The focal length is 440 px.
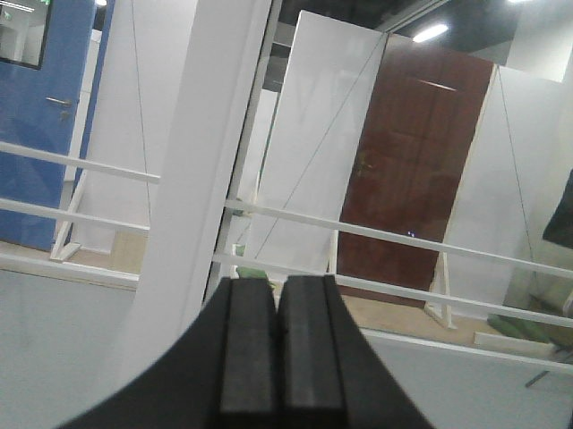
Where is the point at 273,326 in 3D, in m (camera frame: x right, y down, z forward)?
(-0.001, 0.027, 0.091)

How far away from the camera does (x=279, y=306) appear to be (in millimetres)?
99

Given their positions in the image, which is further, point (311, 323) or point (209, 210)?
point (209, 210)

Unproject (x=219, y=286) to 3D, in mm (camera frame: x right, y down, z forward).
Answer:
(-14, 22, 106)

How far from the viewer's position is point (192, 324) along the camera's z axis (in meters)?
0.093

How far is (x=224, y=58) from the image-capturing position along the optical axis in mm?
500

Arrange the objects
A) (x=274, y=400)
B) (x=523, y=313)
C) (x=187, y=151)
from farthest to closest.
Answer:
(x=523, y=313)
(x=187, y=151)
(x=274, y=400)

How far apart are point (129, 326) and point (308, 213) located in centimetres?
24.5

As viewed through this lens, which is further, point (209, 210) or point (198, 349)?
point (209, 210)

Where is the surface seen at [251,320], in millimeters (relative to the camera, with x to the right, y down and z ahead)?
(-5, 26, 92)

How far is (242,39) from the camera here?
0.496 metres

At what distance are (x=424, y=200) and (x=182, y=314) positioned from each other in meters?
0.325

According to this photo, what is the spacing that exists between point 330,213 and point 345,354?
467 millimetres

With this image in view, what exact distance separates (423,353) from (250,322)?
1.690 feet

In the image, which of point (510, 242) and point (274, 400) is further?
point (510, 242)

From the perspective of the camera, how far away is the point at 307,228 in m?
0.541

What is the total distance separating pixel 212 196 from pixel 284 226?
110mm

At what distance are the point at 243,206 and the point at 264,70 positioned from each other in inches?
6.49

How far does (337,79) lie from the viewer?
20.59 inches

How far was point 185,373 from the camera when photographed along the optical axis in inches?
2.99

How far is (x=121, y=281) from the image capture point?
555 mm

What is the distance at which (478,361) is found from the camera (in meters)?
0.588

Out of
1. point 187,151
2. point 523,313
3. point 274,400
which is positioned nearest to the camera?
point 274,400
